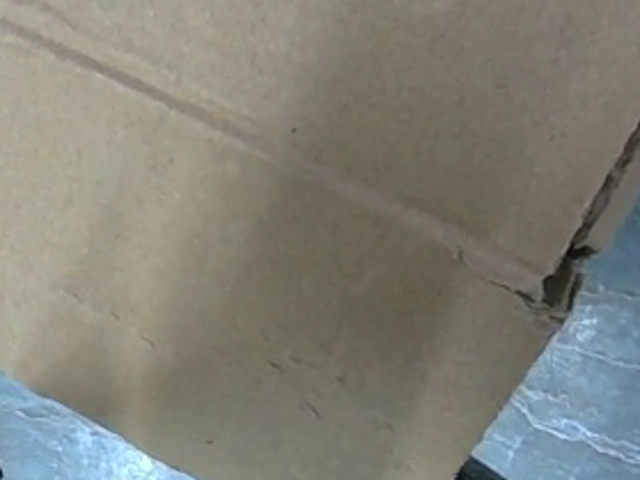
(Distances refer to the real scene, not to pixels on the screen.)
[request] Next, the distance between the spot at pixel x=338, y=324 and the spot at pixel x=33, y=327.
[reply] Just about 1.9 inches.
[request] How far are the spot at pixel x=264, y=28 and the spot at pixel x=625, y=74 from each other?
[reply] Approximately 1.4 inches.
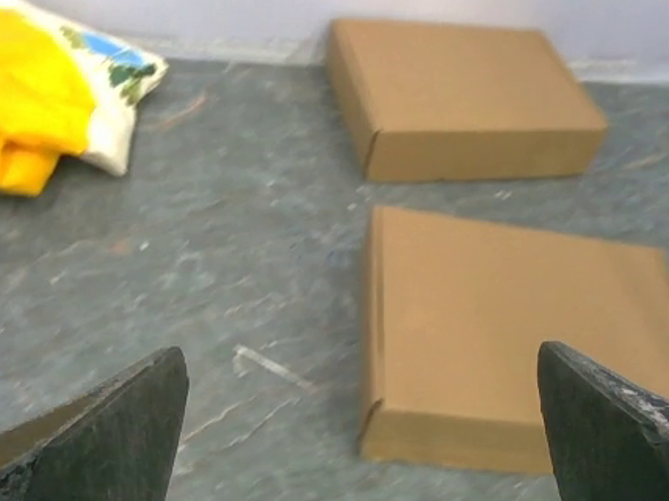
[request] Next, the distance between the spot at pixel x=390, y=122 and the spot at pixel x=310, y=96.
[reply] Just about 5.7 inches.
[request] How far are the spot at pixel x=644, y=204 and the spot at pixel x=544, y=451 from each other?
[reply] Approximately 14.5 inches.
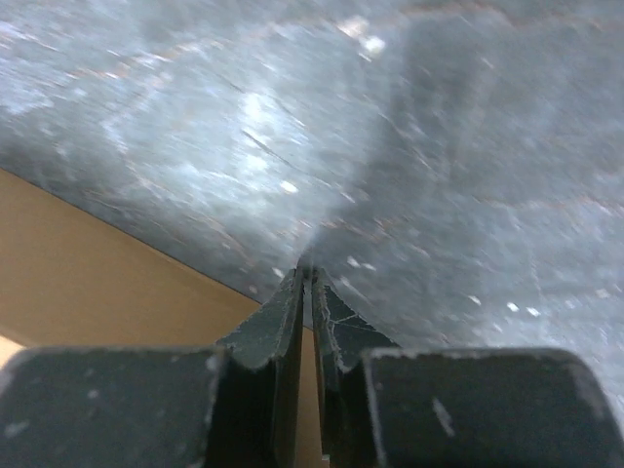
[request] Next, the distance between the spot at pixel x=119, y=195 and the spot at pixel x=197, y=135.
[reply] Just about 1.8 inches.
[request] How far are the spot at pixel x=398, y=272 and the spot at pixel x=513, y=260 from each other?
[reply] Approximately 1.6 inches.
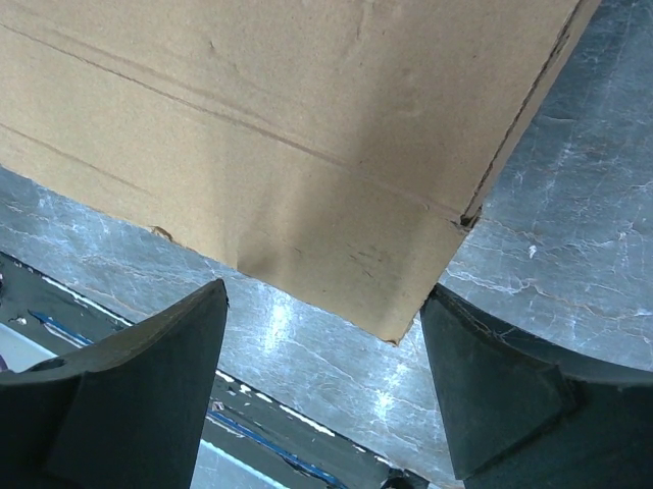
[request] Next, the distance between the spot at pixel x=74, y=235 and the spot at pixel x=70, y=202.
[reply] Just about 1.2 inches.
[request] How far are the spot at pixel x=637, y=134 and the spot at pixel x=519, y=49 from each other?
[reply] Approximately 3.8 inches.
